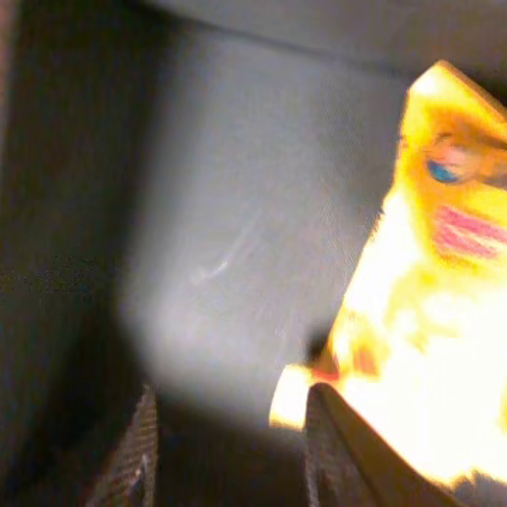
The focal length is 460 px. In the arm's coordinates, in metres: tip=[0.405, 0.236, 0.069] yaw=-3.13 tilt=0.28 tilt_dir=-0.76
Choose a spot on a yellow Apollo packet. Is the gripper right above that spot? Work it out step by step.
Yellow Apollo packet: at (500, 358)
Spot straight below the gripper: (268, 298)
Gap right in the image ~ 0.068 m
Gap up in the image ~ -0.001 m
Image right, in the arm's axes = (cos(yaw), sin(yaw)) = (cos(-3.13), sin(-3.13)) = (-1.000, -0.012)
Image up, in the arm's axes = (-sin(yaw), cos(yaw)) = (0.012, -1.000)
Move = gap right * image right + gap up * image up = 0.068 * (-1.000, -0.012) + (-0.001) * (0.012, -1.000) = (-0.068, 0.000) m
New position = tip + move = (0.405, 0.236) + (-0.068, 0.000) = (0.337, 0.236) m
Length of the move = sqrt((-0.068)**2 + 0.000**2) = 0.068 m
Lined up (within 0.02 m)? 0.068 >= 0.02, so no
